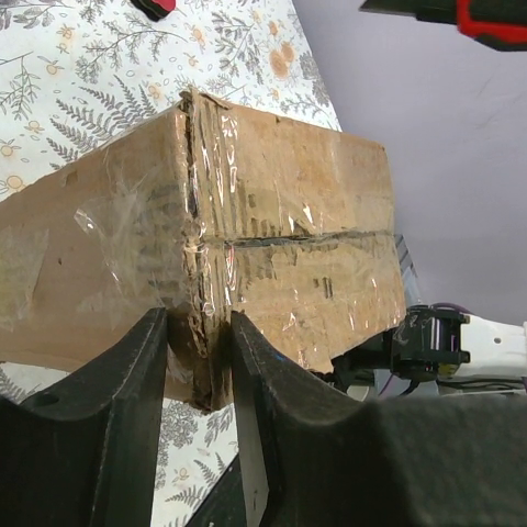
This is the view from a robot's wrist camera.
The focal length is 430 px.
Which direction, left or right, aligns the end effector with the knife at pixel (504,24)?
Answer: right
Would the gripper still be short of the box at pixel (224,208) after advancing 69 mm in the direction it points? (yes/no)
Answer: no
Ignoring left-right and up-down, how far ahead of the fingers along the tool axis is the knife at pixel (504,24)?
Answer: 0.101 m
